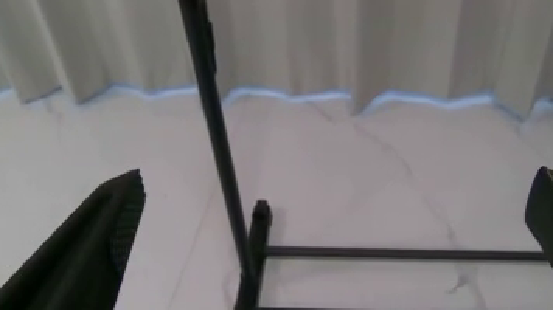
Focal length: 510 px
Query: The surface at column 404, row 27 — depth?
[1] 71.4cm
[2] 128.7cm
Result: [2] 128.7cm
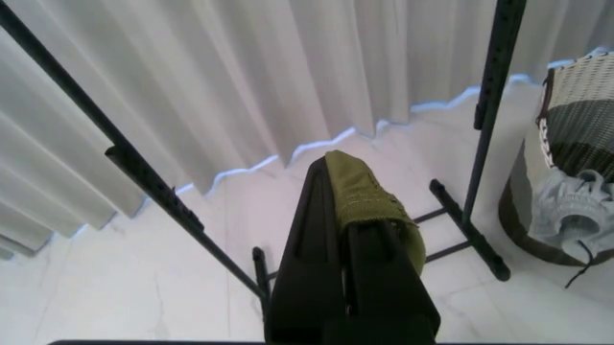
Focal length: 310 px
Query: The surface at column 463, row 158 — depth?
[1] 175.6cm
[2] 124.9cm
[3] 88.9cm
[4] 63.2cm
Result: [2] 124.9cm
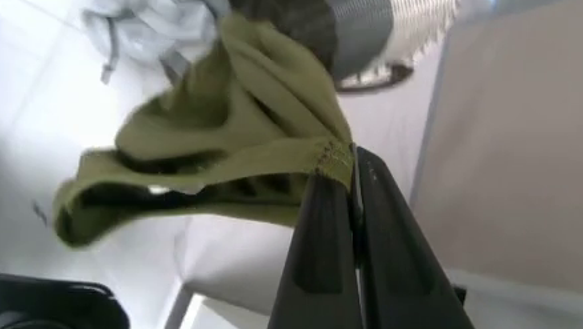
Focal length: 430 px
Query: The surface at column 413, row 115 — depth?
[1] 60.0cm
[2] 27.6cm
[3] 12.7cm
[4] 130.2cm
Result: [4] 130.2cm
